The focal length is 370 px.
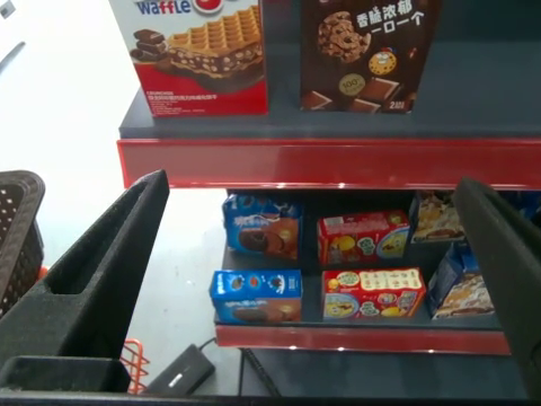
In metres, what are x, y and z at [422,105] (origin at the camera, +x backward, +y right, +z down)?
(-0.281, 0.117, -0.075)

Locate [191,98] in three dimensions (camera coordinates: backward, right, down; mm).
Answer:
(-271, -58, -76)

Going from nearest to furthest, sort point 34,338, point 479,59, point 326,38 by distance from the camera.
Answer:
point 34,338 < point 326,38 < point 479,59

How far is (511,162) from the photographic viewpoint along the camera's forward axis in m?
0.27

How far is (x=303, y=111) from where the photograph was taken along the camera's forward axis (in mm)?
278

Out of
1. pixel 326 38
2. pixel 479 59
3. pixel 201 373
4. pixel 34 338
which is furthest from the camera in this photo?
pixel 201 373

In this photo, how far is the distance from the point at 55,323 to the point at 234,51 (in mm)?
210

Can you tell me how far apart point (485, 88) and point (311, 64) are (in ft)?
0.51

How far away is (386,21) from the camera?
22.0cm

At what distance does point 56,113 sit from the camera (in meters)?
1.90

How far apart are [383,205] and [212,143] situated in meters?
0.42

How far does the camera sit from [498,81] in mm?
300

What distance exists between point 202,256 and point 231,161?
1026 millimetres

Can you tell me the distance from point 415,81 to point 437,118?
38 mm

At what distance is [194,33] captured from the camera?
0.766 ft

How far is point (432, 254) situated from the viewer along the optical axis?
0.62 metres

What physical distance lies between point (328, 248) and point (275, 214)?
0.10 m

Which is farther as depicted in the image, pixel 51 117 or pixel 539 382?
pixel 51 117

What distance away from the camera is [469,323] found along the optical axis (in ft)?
1.75

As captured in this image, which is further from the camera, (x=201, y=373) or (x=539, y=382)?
(x=201, y=373)

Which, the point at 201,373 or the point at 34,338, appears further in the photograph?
the point at 201,373

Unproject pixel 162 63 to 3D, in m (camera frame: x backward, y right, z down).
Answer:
(-0.251, -0.073, -0.094)

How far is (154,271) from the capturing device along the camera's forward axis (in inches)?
48.43
